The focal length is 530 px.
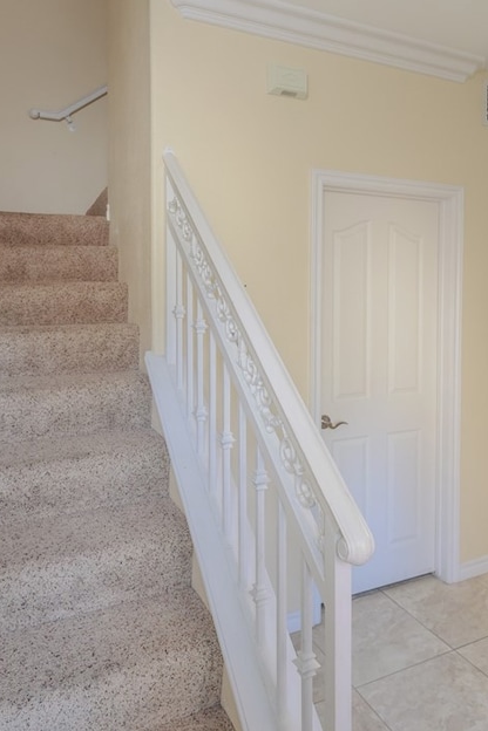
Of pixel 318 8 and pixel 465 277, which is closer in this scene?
pixel 318 8

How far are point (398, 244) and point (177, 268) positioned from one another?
125 centimetres

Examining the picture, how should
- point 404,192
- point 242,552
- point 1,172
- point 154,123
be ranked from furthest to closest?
point 1,172
point 404,192
point 154,123
point 242,552

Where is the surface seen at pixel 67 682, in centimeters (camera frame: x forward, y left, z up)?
(141, 42, -76)

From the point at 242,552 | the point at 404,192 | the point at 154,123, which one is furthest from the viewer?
the point at 404,192

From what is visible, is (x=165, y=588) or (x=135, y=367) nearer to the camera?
(x=165, y=588)

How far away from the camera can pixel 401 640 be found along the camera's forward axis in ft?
8.13

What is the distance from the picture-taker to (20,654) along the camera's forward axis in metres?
1.49

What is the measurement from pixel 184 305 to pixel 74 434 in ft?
2.09

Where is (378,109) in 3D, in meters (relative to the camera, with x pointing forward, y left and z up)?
(2.39, -0.64, 1.23)

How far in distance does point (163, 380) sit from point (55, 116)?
254 centimetres

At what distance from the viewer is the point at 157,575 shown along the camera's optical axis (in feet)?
5.60

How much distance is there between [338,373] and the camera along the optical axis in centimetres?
260

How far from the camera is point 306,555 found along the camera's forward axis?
1.19m

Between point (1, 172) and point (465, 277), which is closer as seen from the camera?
point (465, 277)

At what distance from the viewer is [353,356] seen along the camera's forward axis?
103 inches

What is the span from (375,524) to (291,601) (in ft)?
1.94

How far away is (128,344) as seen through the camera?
7.87 feet

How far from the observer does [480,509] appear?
295 cm

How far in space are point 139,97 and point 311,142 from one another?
780mm

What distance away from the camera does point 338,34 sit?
2.20 m

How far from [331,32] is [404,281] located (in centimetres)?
124

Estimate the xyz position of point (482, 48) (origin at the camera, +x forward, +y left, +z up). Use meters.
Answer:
(2.37, -1.17, 1.55)
